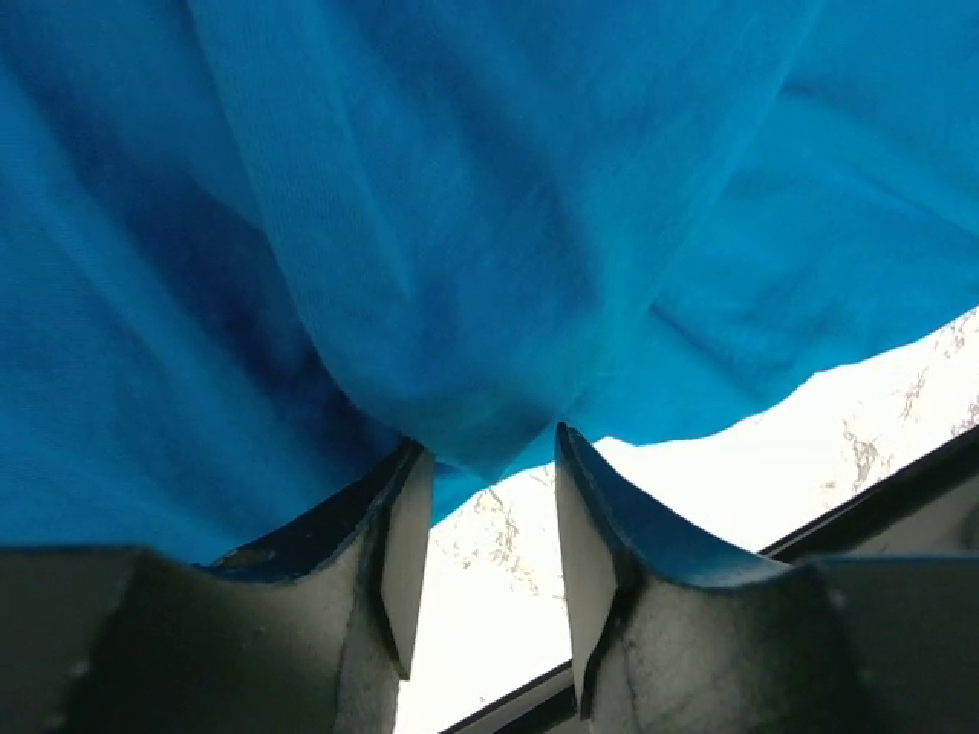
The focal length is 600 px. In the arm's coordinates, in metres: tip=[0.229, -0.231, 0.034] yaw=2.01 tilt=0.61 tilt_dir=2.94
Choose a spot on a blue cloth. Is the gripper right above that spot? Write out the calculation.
Blue cloth: at (458, 230)
Where the gripper would land: (488, 440)
Gap right in the picture ≈ -0.006 m
Gap up in the picture ≈ 0.053 m
Picture right, in the arm's axes = (cos(yaw), sin(yaw)) = (cos(2.01), sin(2.01)) = (-0.425, 0.905)
Picture up, in the arm's axes = (-sin(yaw), cos(yaw)) = (-0.905, -0.425)
Move = gap right × picture right + gap up × picture up = -0.006 × (-0.425, 0.905) + 0.053 × (-0.905, -0.425) = (-0.045, -0.028) m
Goal = tip + move = (0.229, -0.231) + (-0.045, -0.028) = (0.184, -0.259) m
Distance to move = √((-0.045)² + (-0.028)²) = 0.053 m
Lined up (within 0.02 m)? 0.053 ≥ 0.02, so no
